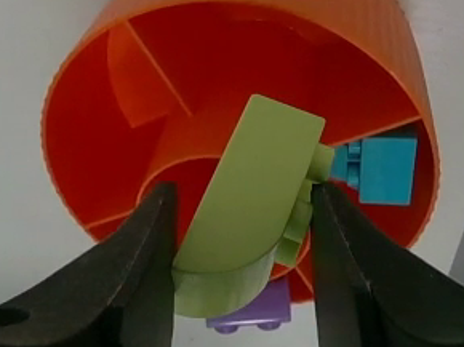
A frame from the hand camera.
How far into the scene is the purple lego at pixel (268, 311), counting from the camera?
A. 4.8 inches B. 9.1 inches
Answer: B. 9.1 inches
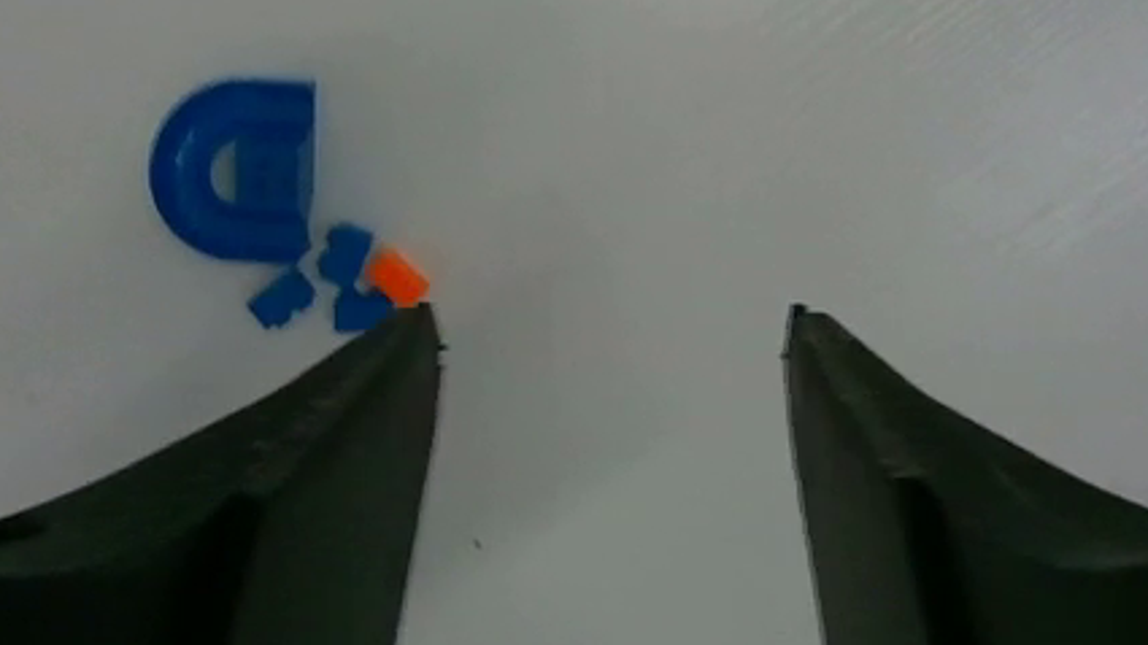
How far into the scene is the blue curved lego at pixel (257, 117), counting from the camera?
A. 18.4 inches B. 10.9 inches
Answer: B. 10.9 inches
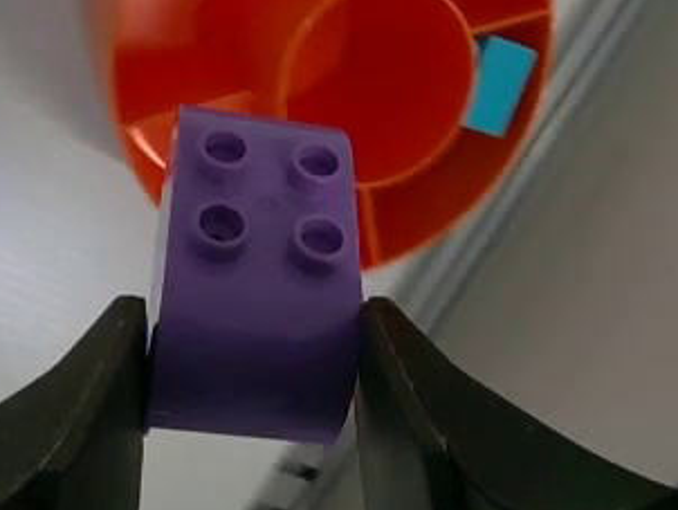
How far into the scene is the tiny blue tile, counting from the camera?
A. 11.6 inches B. 2.6 inches C. 5.5 inches
Answer: A. 11.6 inches
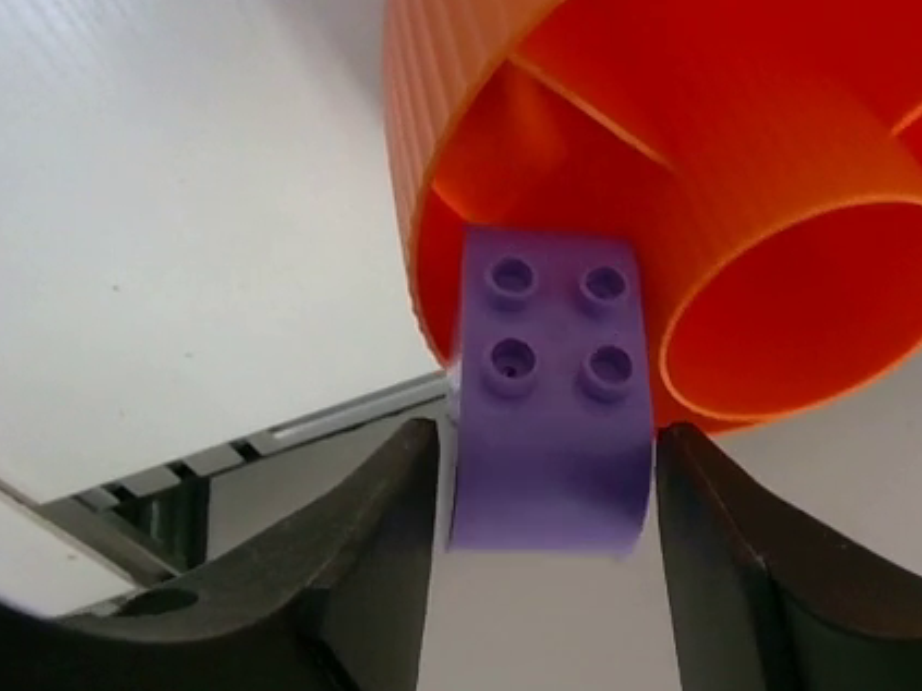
How far into the scene is the divided orange tub, counting from the camera?
A. 6.8 inches B. 3.1 inches C. 14.9 inches D. 1.4 inches
Answer: A. 6.8 inches
